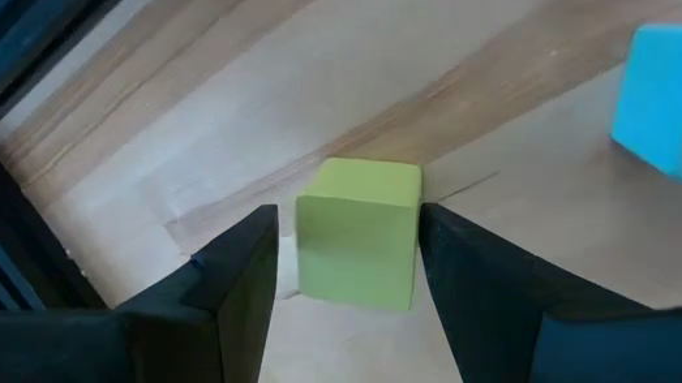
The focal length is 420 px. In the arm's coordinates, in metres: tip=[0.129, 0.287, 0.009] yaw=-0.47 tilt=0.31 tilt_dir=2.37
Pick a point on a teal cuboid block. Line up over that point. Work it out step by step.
Teal cuboid block: pixel (676, 100)
Going straight down, the gripper lands at: (355, 225)
Offset right in the picture ≈ 0.063 m
Offset up in the picture ≈ 0.035 m
Picture right, in the arm's axes = (cos(yaw), sin(yaw)) = (cos(-0.47), sin(-0.47)) = (0.892, -0.453)
Picture up, in the arm's axes = (-sin(yaw), cos(yaw)) = (0.453, 0.892)
Move = offset right × picture right + offset up × picture up = 0.063 × (0.892, -0.453) + 0.035 × (0.453, 0.892) = (0.072, 0.003) m
Target = tip + move = (0.129, 0.287) + (0.072, 0.003) = (0.201, 0.290) m
Distance to move = √(0.072² + 0.003²) = 0.072 m
Lined up to begin with (within 0.02 m)? 0.072 ≥ 0.02, so no
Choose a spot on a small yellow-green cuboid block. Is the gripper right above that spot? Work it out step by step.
Small yellow-green cuboid block: pixel (360, 231)
Going straight down, the gripper lands at: (355, 225)
Offset right in the picture ≈ 0.003 m
Offset up in the picture ≈ 0.001 m
Picture right, in the arm's axes = (cos(yaw), sin(yaw)) = (cos(-0.47), sin(-0.47)) = (0.892, -0.453)
Picture up, in the arm's axes = (-sin(yaw), cos(yaw)) = (0.453, 0.892)
Move = offset right × picture right + offset up × picture up = 0.003 × (0.892, -0.453) + 0.001 × (0.453, 0.892) = (0.003, 0.000) m
Target = tip + move = (0.129, 0.287) + (0.003, 0.000) = (0.132, 0.287) m
Distance to move = √(0.003² + 0.000²) = 0.003 m
Lined up (within 0.02 m)? 0.003 < 0.02, so yes
